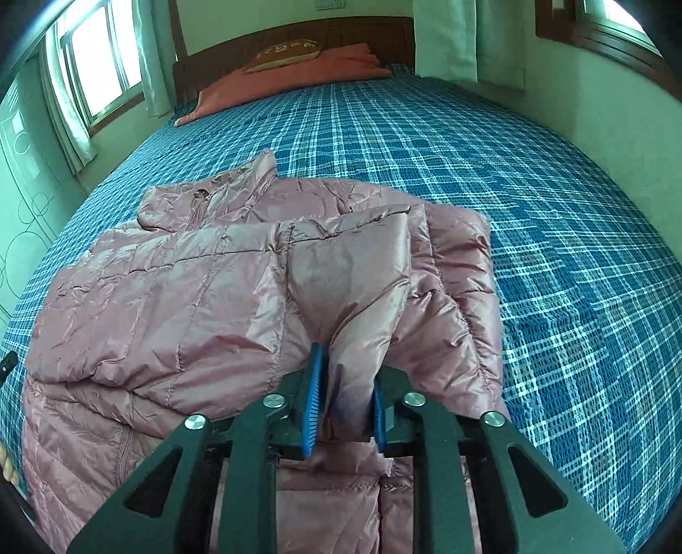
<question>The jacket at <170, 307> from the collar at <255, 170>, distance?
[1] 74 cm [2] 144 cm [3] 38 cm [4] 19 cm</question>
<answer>4</answer>
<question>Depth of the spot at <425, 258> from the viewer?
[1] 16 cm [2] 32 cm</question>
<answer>1</answer>
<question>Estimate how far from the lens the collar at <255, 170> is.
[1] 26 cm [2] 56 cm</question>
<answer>1</answer>
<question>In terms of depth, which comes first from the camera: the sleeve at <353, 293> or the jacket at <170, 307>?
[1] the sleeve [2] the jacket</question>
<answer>1</answer>
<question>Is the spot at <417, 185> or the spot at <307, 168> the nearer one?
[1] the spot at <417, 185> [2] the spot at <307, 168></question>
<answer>1</answer>
